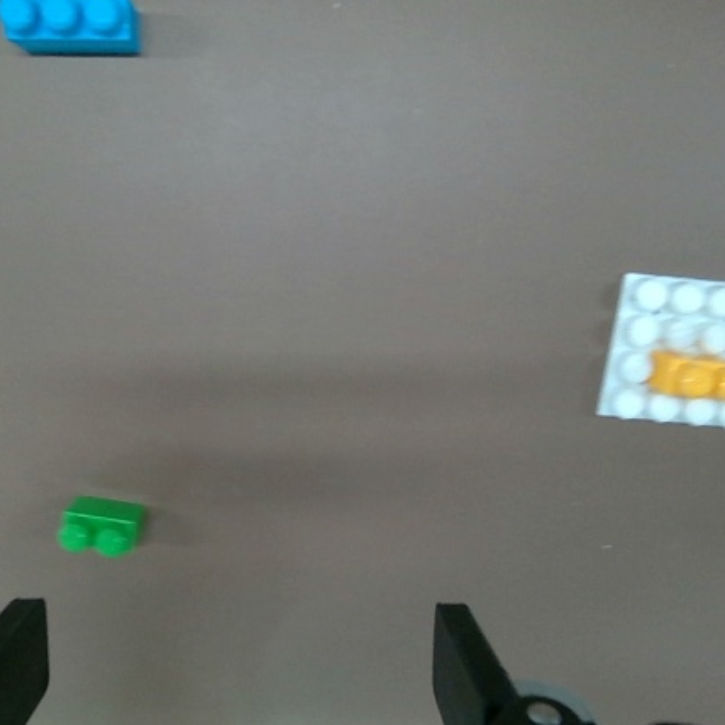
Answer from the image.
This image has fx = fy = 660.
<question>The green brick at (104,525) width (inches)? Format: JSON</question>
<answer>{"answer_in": 2.8}</answer>
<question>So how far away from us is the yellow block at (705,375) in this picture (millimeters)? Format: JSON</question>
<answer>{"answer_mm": 536}</answer>
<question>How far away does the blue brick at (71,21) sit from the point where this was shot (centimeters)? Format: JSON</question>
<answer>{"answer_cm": 48.1}</answer>
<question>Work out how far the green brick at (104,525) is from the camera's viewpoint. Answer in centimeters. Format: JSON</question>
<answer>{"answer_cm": 57.3}</answer>
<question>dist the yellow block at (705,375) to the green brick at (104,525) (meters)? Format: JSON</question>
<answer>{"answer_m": 0.523}</answer>
